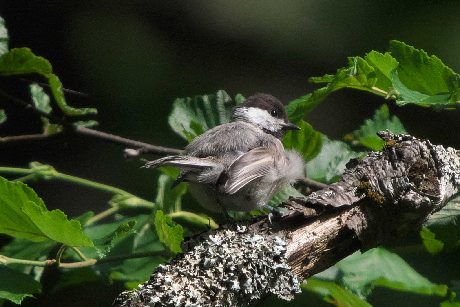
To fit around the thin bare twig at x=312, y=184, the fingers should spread 0.5 centimetres.
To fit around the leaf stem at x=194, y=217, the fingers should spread 0.3 centimetres.
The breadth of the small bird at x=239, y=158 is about 4.4 centimetres.
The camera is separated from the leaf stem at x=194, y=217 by 33.1 centimetres.
